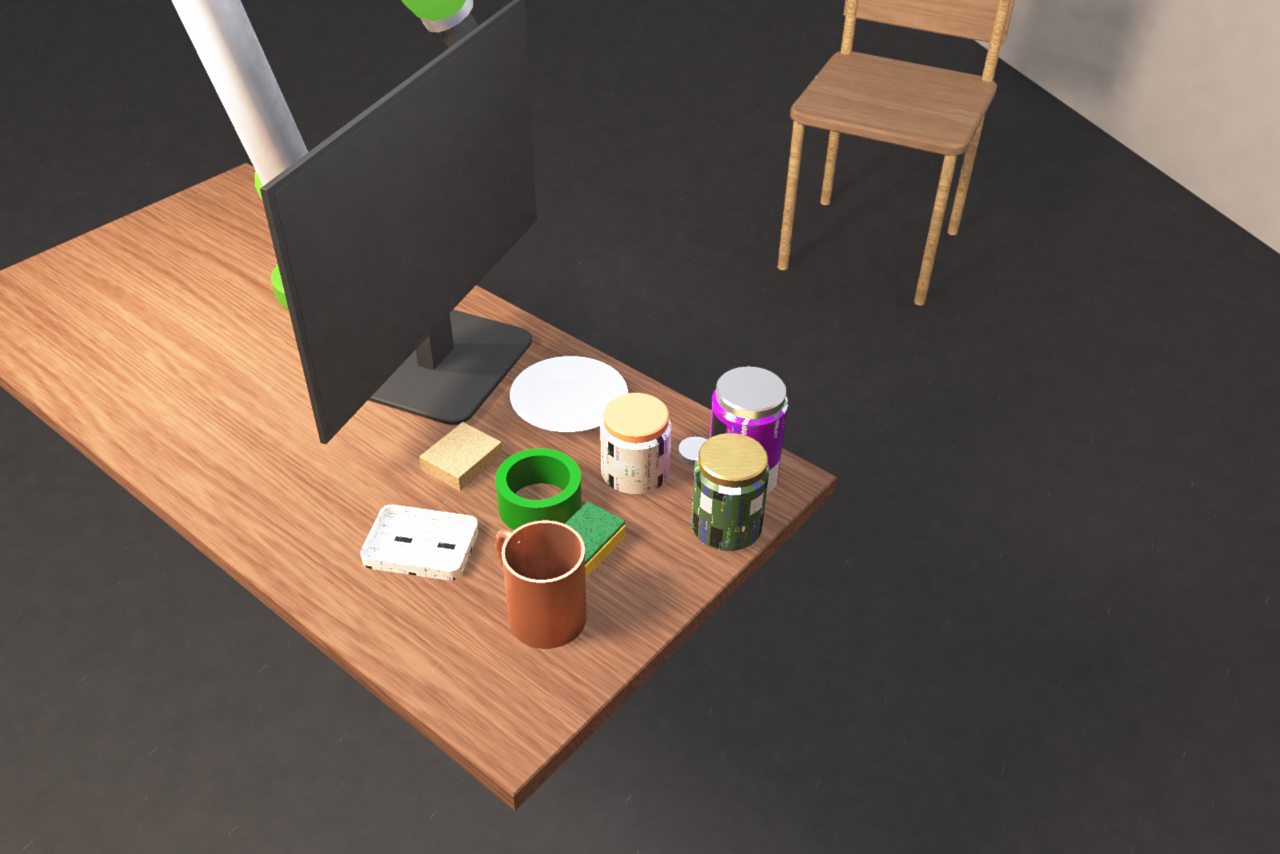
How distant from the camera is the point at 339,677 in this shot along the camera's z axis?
206.3 cm

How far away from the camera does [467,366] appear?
1556 millimetres

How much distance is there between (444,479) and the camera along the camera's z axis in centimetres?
139.4

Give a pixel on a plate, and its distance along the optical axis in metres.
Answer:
(566, 393), 1.524 metres

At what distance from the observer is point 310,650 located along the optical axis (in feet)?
6.915

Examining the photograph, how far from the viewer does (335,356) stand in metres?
1.294

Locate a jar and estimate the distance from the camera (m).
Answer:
(729, 492), 1.251 m

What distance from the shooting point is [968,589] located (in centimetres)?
223.8

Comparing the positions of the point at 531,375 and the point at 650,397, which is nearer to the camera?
the point at 650,397

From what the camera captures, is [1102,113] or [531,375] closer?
[531,375]

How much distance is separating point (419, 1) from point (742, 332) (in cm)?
153.4

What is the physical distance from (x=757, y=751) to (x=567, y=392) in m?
0.807

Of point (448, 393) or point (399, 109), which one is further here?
point (448, 393)

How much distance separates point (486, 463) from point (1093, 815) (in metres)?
1.212

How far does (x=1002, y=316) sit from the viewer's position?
115.26 inches

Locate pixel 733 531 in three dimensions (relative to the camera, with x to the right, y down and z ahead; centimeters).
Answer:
(10.7, 11.9, 129.0)

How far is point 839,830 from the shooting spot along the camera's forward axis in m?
1.850

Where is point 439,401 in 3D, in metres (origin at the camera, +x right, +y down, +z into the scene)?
(-0.266, -0.034, 1.500)

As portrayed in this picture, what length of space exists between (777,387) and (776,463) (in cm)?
10.1
